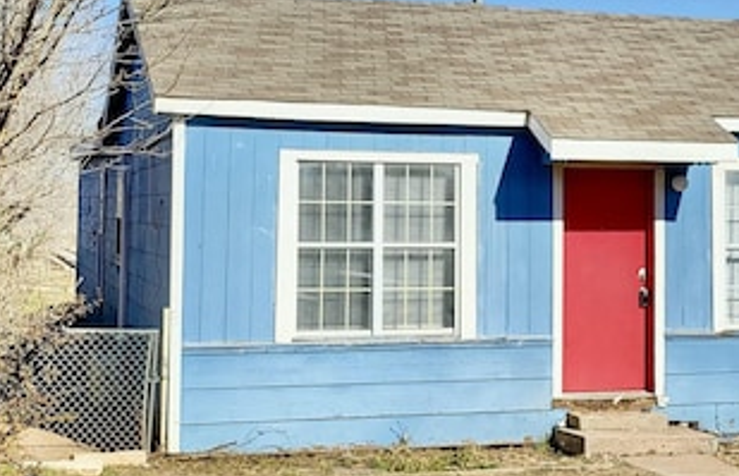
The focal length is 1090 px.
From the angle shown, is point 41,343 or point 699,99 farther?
point 699,99

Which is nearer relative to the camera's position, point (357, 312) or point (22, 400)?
point (22, 400)

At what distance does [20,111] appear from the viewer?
8814 mm

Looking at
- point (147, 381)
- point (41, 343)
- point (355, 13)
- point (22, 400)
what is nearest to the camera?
point (22, 400)

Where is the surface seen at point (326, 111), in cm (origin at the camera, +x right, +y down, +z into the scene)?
(-36, -110, 953)

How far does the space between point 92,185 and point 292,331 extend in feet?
26.6

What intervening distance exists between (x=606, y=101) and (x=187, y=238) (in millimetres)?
4213

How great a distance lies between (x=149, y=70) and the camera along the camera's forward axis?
9693mm

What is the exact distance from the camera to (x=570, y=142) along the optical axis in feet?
31.2

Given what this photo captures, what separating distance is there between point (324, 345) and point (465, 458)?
1579 mm

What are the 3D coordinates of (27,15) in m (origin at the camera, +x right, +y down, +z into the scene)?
(-2.53, -1.66, 8.37)

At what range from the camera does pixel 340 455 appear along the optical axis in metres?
9.56

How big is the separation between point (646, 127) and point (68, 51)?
16.8 feet

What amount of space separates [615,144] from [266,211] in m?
3.14

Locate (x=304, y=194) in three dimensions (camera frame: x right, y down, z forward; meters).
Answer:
(-0.56, -0.38, 9.69)

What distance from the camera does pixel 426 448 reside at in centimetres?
986

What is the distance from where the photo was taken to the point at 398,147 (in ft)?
32.2

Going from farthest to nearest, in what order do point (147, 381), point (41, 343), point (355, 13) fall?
point (355, 13)
point (147, 381)
point (41, 343)

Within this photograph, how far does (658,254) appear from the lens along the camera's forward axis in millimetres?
10242

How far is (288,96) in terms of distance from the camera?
9532mm

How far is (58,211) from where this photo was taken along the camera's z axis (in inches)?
572

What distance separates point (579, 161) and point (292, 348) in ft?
10.0
